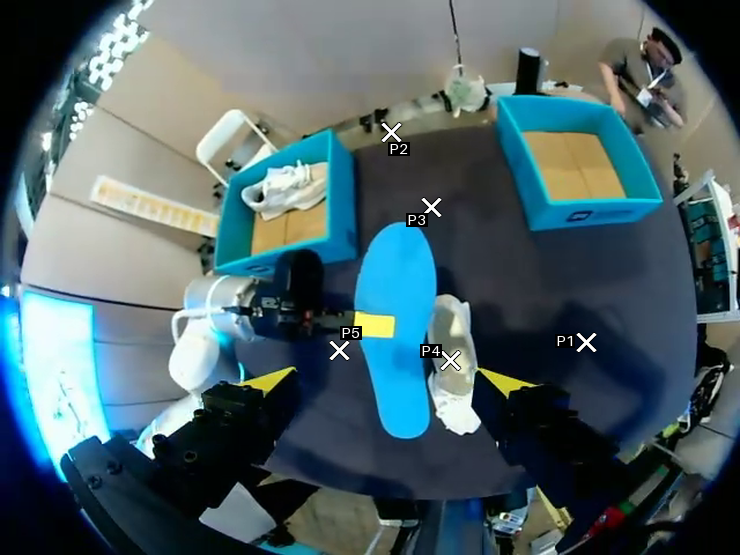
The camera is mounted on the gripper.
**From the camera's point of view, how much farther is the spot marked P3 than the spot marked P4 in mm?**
145 mm

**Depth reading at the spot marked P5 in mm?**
556 mm

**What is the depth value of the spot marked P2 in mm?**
1529 mm

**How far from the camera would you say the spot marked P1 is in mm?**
399 mm

